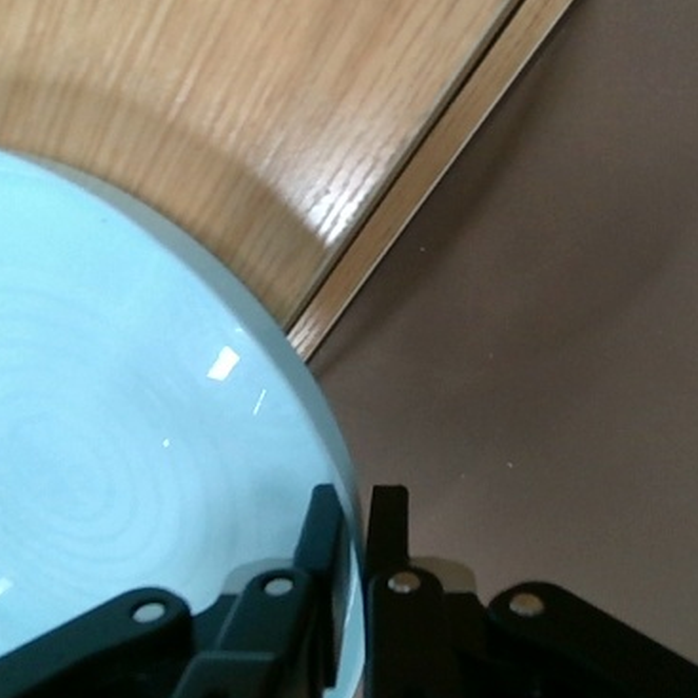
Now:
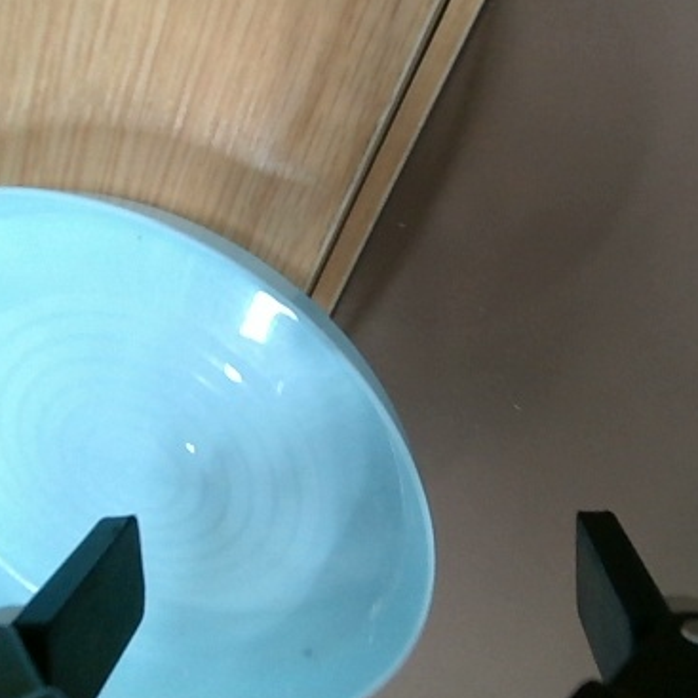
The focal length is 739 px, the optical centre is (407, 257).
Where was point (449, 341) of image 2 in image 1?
[451, 381]
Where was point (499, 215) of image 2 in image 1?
[528, 258]
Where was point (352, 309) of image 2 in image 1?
[355, 327]
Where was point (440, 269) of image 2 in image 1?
[455, 303]
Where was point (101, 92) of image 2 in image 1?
[102, 46]
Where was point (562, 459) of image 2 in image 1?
[547, 529]
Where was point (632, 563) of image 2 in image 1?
on the gripper
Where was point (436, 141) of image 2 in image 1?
[475, 167]
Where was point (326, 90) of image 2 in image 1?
[354, 88]
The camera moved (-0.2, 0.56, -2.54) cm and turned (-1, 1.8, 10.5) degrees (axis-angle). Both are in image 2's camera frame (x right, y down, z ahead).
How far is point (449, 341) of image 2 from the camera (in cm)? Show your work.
Match in image 1: (451, 381)
Lens distortion: small
Corrected for the turn = (451, 381) rotated by (1, -1.8, -10.5) degrees = (448, 360)
Shift in y = 360 − 341 = 19 px
Pixels from centre = 360 − 257 = 103 px
Depth = (focal length × move down − pixels from centre × move ahead) ÷ shift = (739 × 0.56 − 103 × (-2.54)) ÷ 19 = (413.84 − (-261.62)) ÷ 19 = 675.46 ÷ 19 = 35.6 cm
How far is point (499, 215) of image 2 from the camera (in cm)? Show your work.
Match in image 1: (528, 258)
Lens distortion: small
Corrected for the turn = (528, 258) rotated by (1, -1.8, -10.5) degrees = (501, 225)
Shift in y = 225 − 215 = 10 px
Pixels from centre = 225 − 257 = -32 px
Depth = (focal length × move down − pixels from centre × move ahead) ÷ shift = (739 × 0.56 − (-32) × (-2.54)) ÷ 10 = (413.84 − 81.28) ÷ 10 = 332.56 ÷ 10 = 33.3 cm
